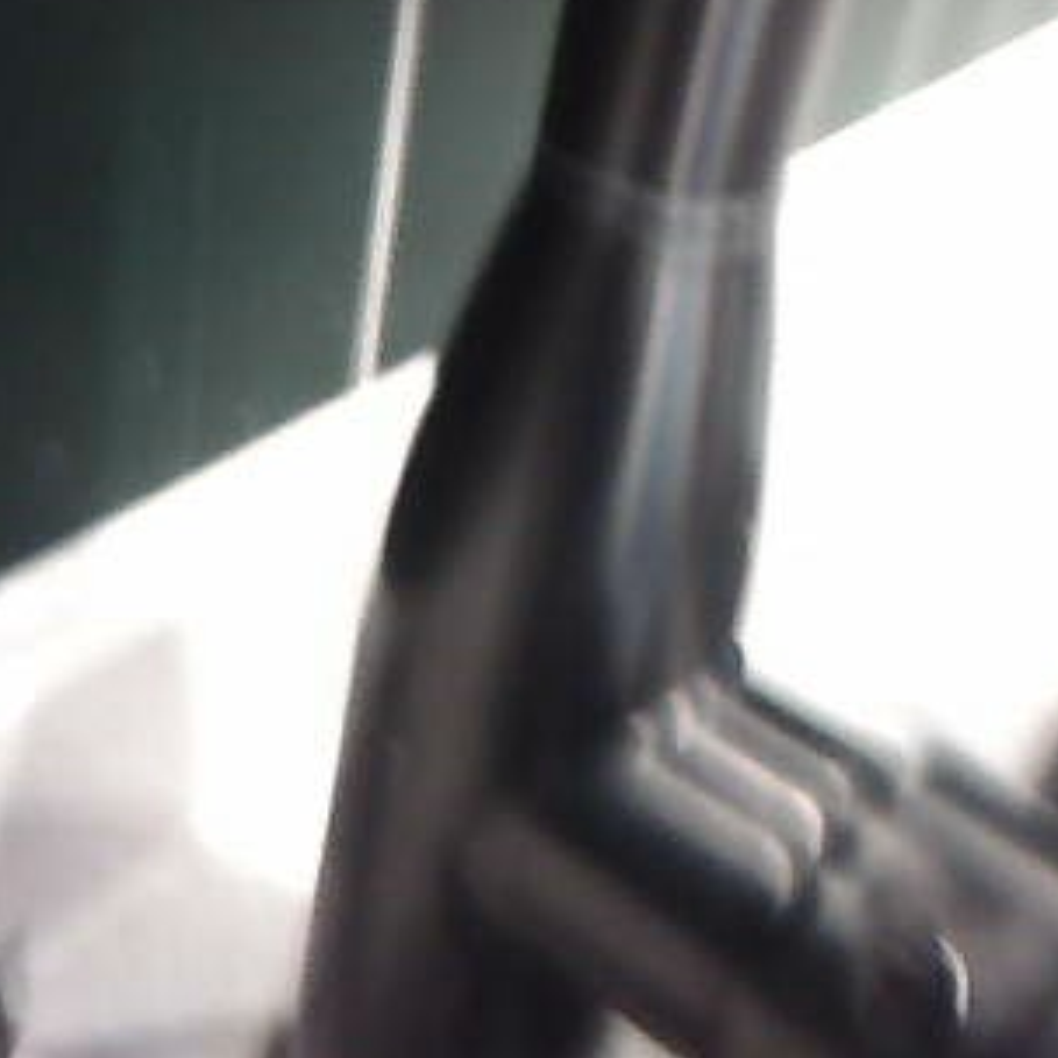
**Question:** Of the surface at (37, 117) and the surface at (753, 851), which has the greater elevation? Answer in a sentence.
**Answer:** It's the surface at (37, 117).

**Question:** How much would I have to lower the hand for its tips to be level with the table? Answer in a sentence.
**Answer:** The drop is 4.8 inches.

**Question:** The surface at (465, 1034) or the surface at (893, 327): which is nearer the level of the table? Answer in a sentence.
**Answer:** It's the surface at (893, 327).

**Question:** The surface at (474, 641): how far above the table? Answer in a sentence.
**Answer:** It's 3.9 inches up.

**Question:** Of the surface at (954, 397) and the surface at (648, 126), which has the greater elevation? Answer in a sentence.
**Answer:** The surface at (648, 126) is higher.

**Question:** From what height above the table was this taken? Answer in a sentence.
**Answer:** The camera is at 7.9 inches.

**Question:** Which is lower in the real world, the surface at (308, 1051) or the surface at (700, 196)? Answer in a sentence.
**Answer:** It's the surface at (308, 1051).

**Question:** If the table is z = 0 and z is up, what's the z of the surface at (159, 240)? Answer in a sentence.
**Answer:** Its height is 3.9 inches.

